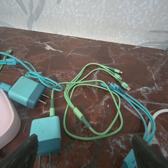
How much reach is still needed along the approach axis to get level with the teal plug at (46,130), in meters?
0.031
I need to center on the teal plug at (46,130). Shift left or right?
left
